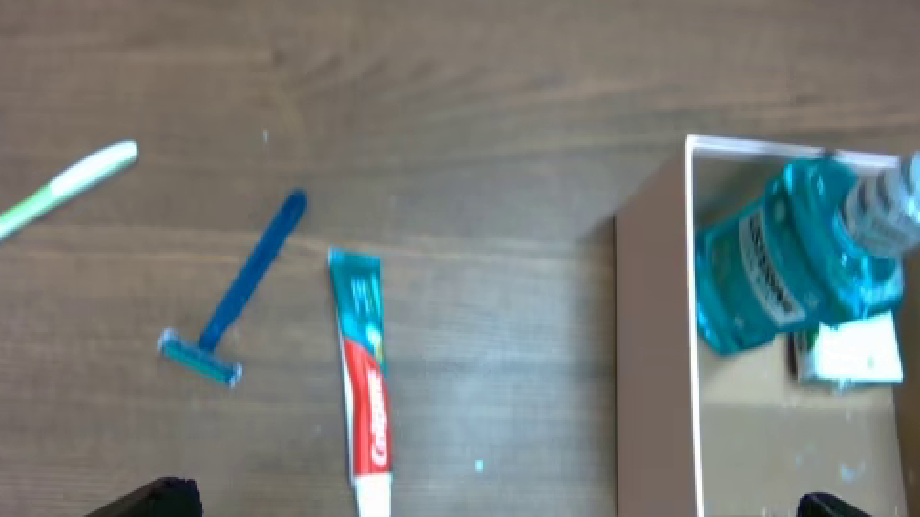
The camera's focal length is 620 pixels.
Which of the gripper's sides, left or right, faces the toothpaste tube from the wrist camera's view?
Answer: left
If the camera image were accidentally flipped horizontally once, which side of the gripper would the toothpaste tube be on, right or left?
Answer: right
